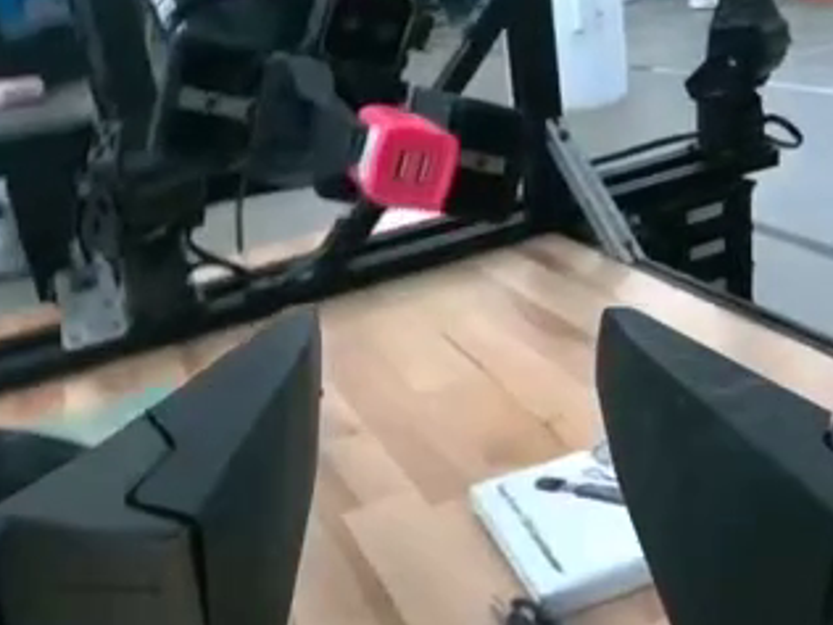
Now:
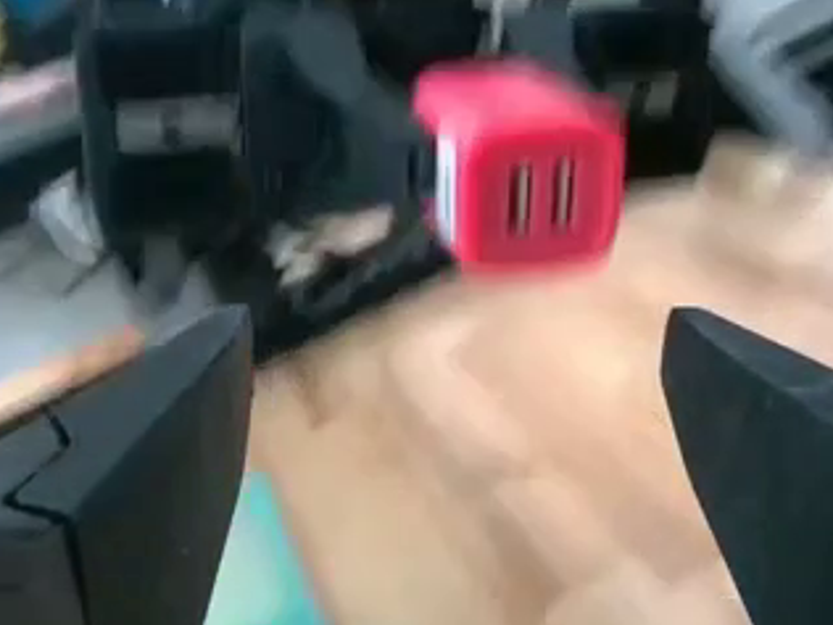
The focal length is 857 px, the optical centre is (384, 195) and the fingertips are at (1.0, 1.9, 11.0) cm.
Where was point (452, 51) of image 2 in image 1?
[383, 99]
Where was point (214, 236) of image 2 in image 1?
[147, 231]
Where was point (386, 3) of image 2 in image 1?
[348, 69]
